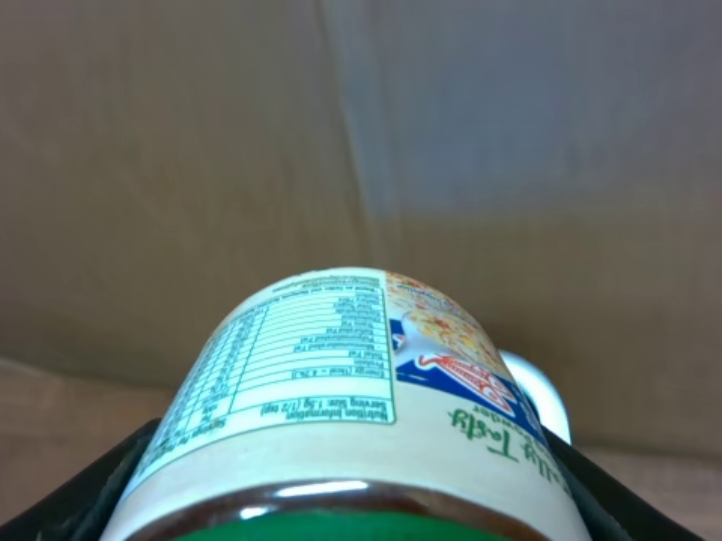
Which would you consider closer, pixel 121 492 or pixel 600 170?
pixel 121 492

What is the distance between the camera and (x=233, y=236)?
22.1 centimetres

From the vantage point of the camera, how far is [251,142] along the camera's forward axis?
18.7 centimetres

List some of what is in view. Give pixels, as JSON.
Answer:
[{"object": "scanner", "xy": [539, 398]}, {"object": "green lid", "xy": [342, 525]}]

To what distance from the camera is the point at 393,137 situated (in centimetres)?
16.7

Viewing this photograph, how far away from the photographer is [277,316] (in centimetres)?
8.0

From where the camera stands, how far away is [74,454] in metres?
0.281

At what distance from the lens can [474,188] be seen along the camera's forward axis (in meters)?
0.168

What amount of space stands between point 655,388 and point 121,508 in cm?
19.6

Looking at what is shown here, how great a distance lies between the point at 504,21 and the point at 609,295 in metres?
0.100

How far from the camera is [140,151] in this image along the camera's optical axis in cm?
20.9

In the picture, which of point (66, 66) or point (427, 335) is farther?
point (66, 66)

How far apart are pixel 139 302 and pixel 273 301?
0.223 m

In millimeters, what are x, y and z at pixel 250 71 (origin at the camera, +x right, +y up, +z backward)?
(-39, 70, -169)

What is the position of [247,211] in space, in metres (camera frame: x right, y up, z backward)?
(-0.049, 0.026, -0.210)

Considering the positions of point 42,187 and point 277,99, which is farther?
point 42,187

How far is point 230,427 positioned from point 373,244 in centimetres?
14.0

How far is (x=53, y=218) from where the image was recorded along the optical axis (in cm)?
25.9
